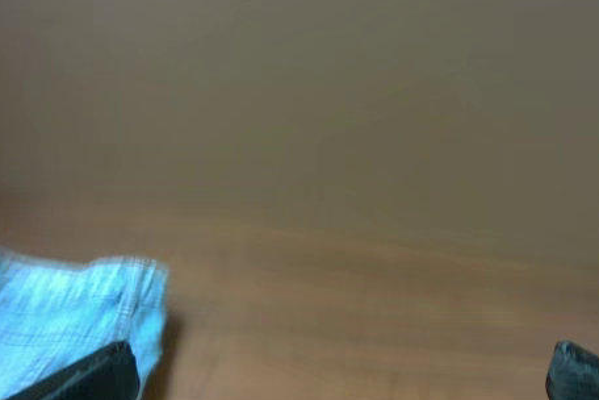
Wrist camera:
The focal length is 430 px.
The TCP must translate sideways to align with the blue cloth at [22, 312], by 276 mm to the left.
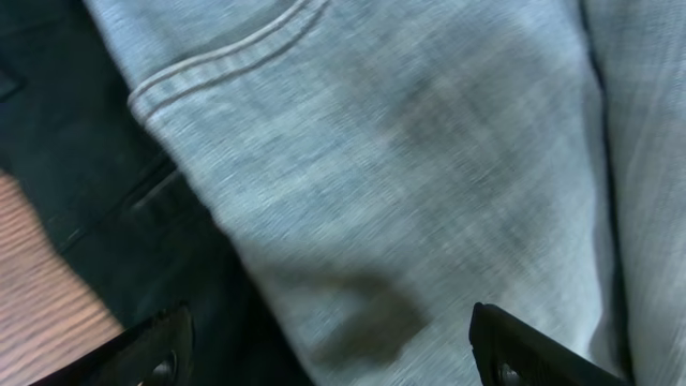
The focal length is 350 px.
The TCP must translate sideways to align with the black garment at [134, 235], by 71 mm to the left.
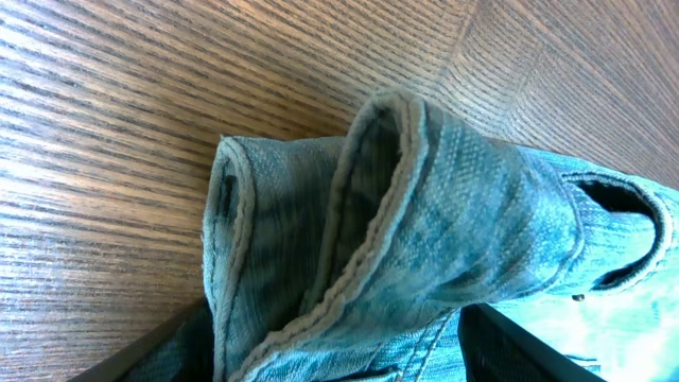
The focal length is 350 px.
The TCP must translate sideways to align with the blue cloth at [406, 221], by 13 mm to the right.
